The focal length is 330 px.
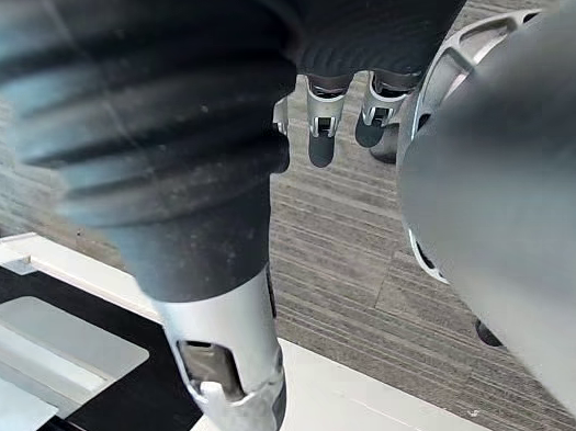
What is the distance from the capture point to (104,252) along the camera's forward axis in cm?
84.3

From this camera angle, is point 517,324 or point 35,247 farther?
point 35,247

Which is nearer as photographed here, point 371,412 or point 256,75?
point 256,75

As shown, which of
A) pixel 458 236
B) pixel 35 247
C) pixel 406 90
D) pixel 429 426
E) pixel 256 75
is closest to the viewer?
pixel 256 75

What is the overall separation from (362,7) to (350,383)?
0.66 m

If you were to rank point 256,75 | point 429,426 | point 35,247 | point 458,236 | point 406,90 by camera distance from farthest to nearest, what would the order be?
point 35,247 > point 429,426 > point 406,90 > point 458,236 > point 256,75

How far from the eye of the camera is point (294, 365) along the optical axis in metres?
0.62

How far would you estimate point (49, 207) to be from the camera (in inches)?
35.51

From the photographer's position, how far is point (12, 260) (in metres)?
0.71

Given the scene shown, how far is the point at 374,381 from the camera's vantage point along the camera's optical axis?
0.62m

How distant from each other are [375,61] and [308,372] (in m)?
0.62

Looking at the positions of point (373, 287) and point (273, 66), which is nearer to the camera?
point (273, 66)

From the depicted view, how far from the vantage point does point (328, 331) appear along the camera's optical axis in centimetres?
65.6

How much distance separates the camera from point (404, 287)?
592 mm

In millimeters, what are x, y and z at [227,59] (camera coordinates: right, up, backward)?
(-9, 22, -49)

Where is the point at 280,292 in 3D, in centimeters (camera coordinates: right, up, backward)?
(-1.6, -16.0, -68.5)

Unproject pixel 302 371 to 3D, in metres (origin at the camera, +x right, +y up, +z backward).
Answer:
(0.027, -0.293, -0.610)

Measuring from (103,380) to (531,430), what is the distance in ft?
2.32

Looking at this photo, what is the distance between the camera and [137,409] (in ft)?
1.46

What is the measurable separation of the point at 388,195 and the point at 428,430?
1.331 feet

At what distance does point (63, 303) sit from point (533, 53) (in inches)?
29.61

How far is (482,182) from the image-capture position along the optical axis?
8.0 centimetres
